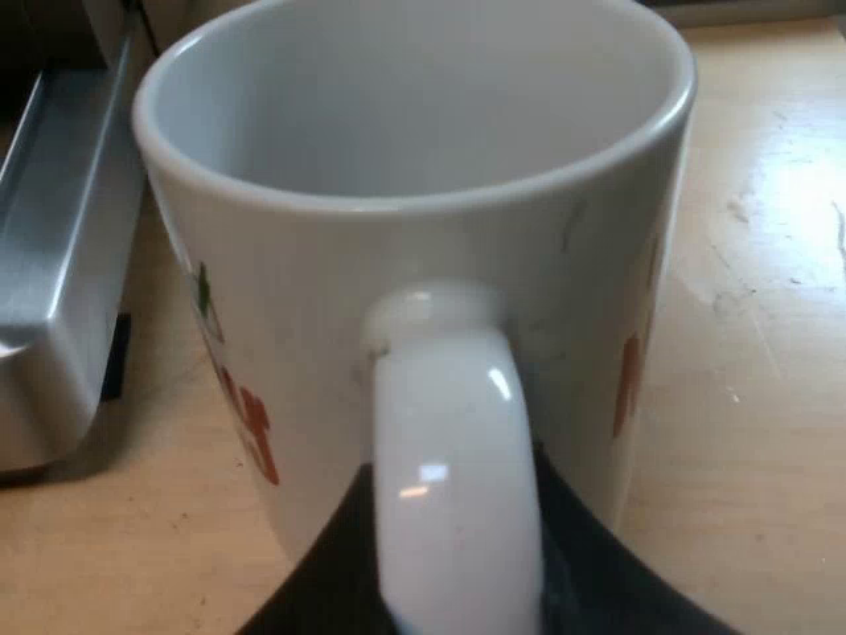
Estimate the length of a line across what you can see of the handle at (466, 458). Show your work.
Actual size ≈ 1.6 cm
Edge pixels: (373, 463), (533, 456)
Size in pixels = √((533 - 373)² + (463 - 456)²) = 160 px
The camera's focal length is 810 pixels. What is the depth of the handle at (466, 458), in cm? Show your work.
Depth = focal length · actual size / size in pixels = 810 · 1.6 / 160 = 8.1 cm
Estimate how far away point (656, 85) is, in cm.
12.3
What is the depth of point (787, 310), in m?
0.265
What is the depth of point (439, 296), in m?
0.096
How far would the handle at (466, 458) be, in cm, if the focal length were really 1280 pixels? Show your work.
Depth = focal length · actual size / size in pixels = 1280 · 1.6 / 160 = 12.8 cm
